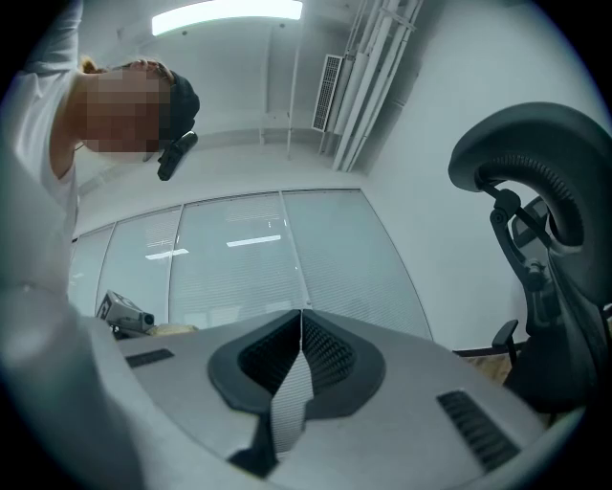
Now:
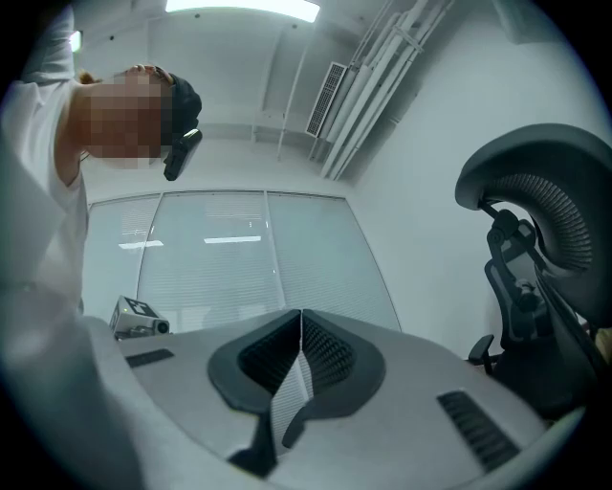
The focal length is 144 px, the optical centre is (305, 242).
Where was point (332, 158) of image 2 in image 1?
[342, 150]
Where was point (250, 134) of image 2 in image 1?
[258, 137]
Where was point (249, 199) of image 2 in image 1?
[265, 201]
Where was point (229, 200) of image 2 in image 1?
[247, 204]
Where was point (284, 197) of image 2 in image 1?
[299, 195]
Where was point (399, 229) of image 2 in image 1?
[418, 215]
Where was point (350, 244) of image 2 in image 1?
[369, 235]
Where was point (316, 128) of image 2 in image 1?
[321, 122]
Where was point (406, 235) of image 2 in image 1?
[426, 221]
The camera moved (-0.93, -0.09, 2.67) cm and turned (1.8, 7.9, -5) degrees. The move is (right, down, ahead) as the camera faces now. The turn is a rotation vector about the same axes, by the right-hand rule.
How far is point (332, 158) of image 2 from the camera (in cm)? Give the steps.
Same point in image 1: (342, 150)
Lens distortion: too large to triangulate
Estimated depth ~ 178.2 cm
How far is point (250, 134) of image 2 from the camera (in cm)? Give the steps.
Same point in image 1: (258, 137)
Lens distortion: too large to triangulate
Estimated depth ~ 190.9 cm
